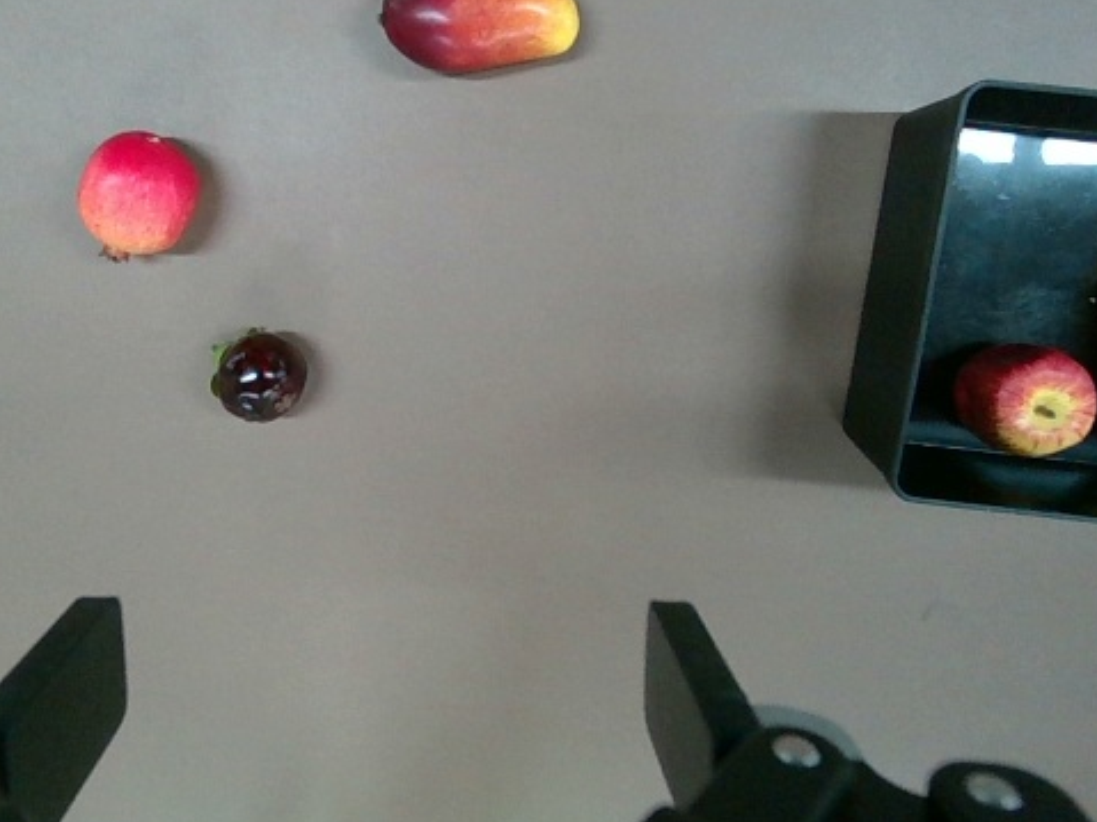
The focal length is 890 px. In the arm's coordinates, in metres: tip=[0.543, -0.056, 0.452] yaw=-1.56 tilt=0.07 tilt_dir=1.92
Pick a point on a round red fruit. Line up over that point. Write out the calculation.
Round red fruit: pixel (140, 177)
Spot straight below the gripper: (467, 328)
Gap right in the picture ≈ -0.200 m
Gap up in the picture ≈ 0.105 m
Picture right, in the arm's axes = (cos(yaw), sin(yaw)) = (cos(-1.56), sin(-1.56)) = (0.011, -1.000)
Picture up, in the arm's axes = (-sin(yaw), cos(yaw)) = (1.000, 0.011)
Move = gap right × picture right + gap up × picture up = -0.200 × (0.011, -1.000) + 0.105 × (1.000, 0.011) = (0.103, 0.201) m
Target = tip + move = (0.543, -0.056) + (0.103, 0.201) = (0.646, 0.145) m
Distance to move = √(0.103² + 0.201²) = 0.226 m
Lined up before moving (within 0.02 m)? 0.226 ≥ 0.02, so no
